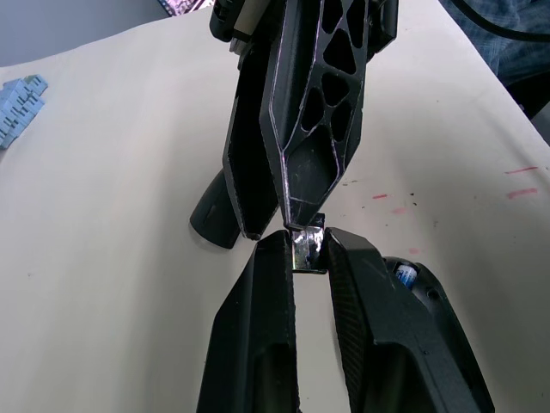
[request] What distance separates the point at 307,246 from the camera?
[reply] About 9.7 centimetres
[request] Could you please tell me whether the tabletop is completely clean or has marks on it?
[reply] The tabletop has marks on it, including several red ones.
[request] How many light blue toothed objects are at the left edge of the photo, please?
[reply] There is one.
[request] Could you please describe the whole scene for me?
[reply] Two black robotic grippers meet over a white tabletop, with a small shiny metallic piece where their tips come together. Dark objects lie on the table nearby, and a light blue toothed object sits at the left edge. There are some red marks on the right side of the table, and blue denim-like fabric shows in the upper right corner.
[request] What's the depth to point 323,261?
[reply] About 9.6 centimetres
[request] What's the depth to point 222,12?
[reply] About 10.4 centimetres
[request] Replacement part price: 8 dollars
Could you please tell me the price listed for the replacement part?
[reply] 8 dollars
